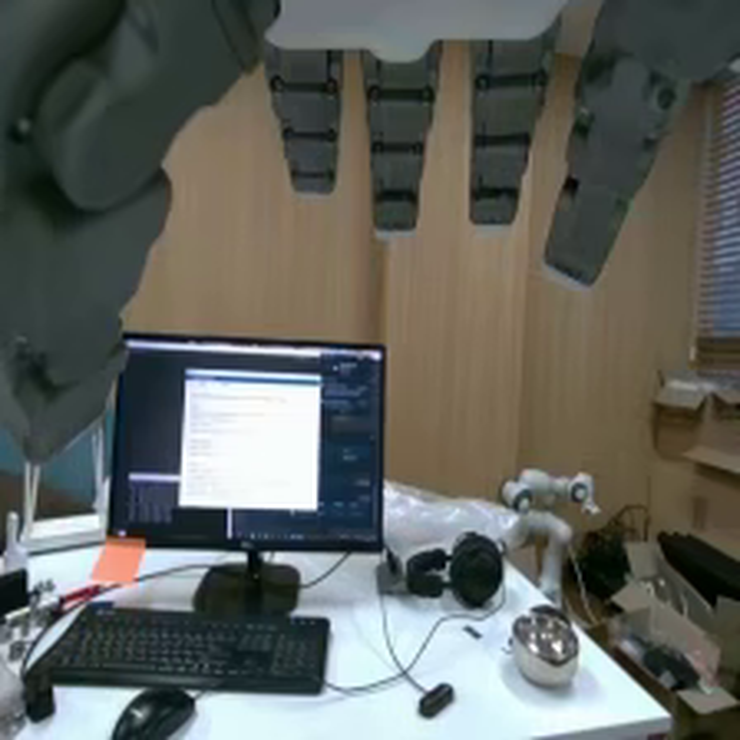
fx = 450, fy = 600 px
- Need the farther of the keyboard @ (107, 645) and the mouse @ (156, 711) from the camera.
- Out of the keyboard @ (107, 645) and the mouse @ (156, 711), the one further from the camera is the keyboard.
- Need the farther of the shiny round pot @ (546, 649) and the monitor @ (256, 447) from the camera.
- Out of the shiny round pot @ (546, 649) and the monitor @ (256, 447), the one further from the camera is the monitor.
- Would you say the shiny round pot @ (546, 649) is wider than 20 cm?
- nope
